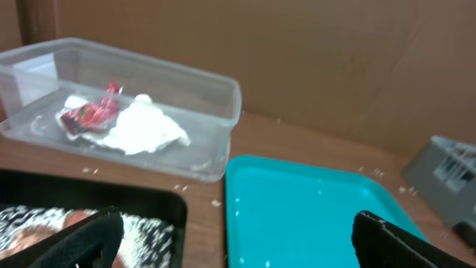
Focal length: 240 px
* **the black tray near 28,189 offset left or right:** left: 21cm
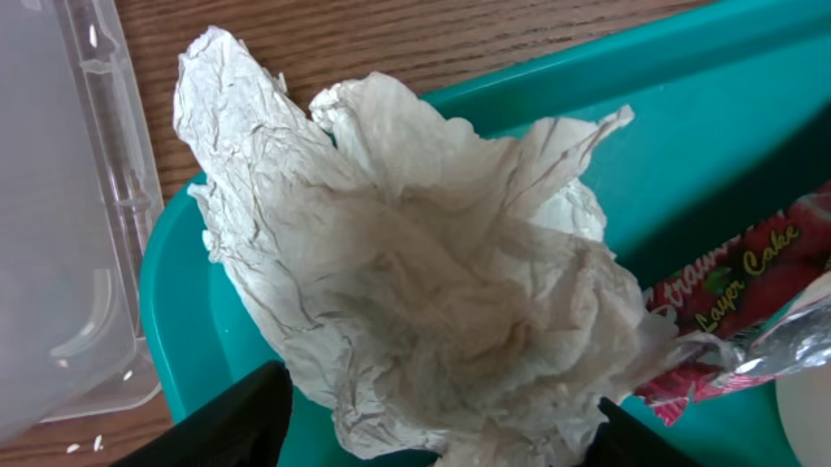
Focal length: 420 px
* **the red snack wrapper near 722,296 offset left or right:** right: 8cm
